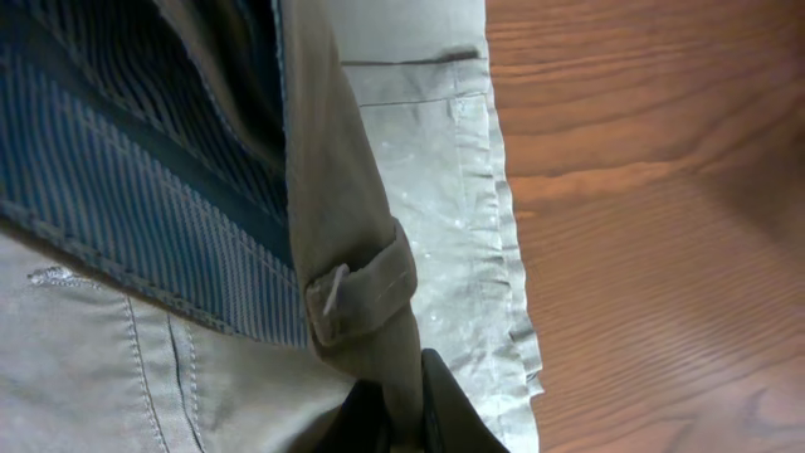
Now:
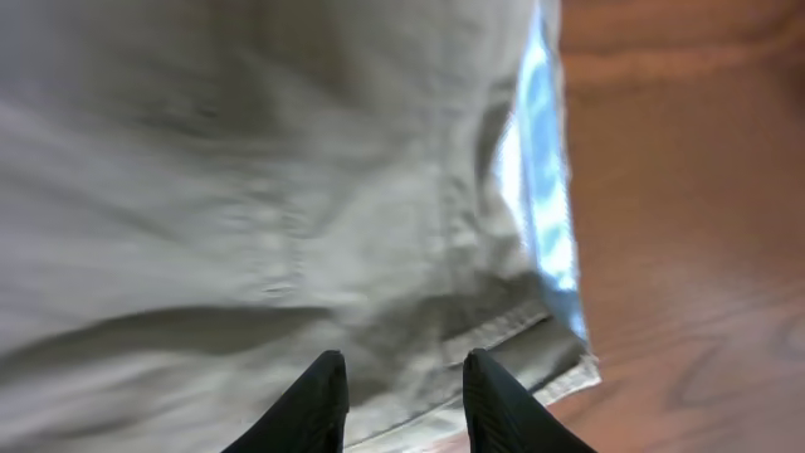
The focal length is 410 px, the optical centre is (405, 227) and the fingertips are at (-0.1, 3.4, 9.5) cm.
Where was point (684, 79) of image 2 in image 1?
[623, 191]
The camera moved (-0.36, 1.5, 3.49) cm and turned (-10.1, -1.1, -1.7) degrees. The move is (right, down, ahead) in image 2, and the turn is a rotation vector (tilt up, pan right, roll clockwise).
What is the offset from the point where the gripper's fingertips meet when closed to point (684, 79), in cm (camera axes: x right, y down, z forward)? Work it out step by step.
Match in image 1: (623, 191)
Lens distortion: small
Corrected for the turn = (623, 191) rotated by (10.1, 1.1, 1.7) degrees = (642, 122)
Disparity in y = 122 − 79 = 43 px
Pixels from centre = 122 − 227 = -105 px
Depth = (focal length × move down − pixels from centre × move ahead) ÷ disparity = (410 × 1.5 − (-105) × 3.49) ÷ 43 = (615 − (-366.45)) ÷ 43 = 981.45 ÷ 43 = 22.8 cm
Right of the camera ≈ 15.8 cm
Down from the camera ≈ -8.3 cm
Offset = (right, down, depth) − fingertips = (15.8, -8.3, 22.8) − (-0.1, 3.4, 9.5) = (15.9, -11.7, 13.3) cm
Is that point where the fingertips would close? no
